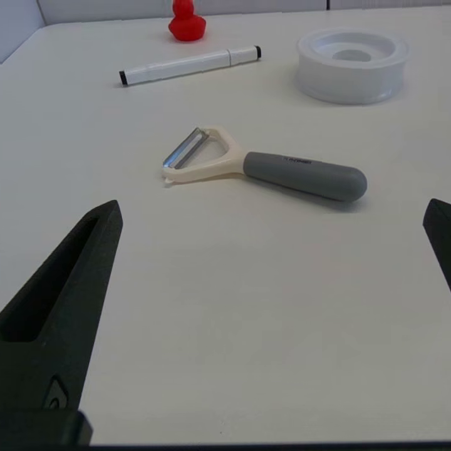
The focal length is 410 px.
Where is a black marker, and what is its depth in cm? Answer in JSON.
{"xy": [190, 64], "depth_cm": 43.4}
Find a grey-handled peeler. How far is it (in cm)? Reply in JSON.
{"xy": [262, 166], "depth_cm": 28.3}
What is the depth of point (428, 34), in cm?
49.1
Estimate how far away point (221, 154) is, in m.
0.317
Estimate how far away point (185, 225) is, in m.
0.262
